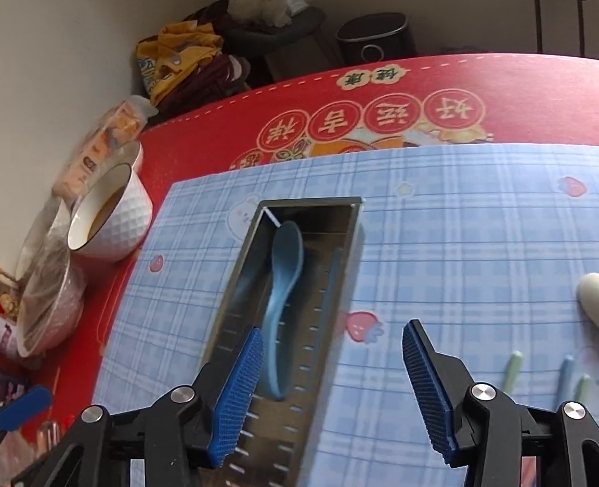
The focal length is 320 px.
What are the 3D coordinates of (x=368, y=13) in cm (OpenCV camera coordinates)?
(21.5, -79.0, 87.7)

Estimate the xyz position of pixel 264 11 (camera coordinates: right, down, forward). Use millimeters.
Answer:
(-122, -699, 781)

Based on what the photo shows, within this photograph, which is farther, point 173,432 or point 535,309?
point 535,309

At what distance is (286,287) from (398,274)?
0.088 metres

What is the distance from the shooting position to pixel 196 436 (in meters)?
0.064

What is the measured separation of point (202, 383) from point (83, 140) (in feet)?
2.651

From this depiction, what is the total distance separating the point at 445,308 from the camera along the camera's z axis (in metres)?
0.207

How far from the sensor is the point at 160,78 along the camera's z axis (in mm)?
698

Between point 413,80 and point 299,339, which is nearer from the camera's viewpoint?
point 299,339

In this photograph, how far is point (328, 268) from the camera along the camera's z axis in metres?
0.265

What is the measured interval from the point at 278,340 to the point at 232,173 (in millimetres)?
234

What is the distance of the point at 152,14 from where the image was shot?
2.575ft

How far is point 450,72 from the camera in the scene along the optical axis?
0.345m

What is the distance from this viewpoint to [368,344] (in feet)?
0.715

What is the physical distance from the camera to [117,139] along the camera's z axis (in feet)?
2.031

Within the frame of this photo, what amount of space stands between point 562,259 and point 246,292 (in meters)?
0.253

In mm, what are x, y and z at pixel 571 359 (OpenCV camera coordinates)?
(174, 74, 142)

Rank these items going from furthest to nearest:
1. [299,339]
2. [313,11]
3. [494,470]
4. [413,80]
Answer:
[313,11]
[413,80]
[299,339]
[494,470]

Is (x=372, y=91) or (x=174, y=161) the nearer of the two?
(x=372, y=91)

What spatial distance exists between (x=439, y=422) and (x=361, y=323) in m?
0.159

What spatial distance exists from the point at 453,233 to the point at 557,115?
204 mm

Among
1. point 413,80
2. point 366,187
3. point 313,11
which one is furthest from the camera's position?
point 313,11

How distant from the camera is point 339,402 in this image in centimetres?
20.4
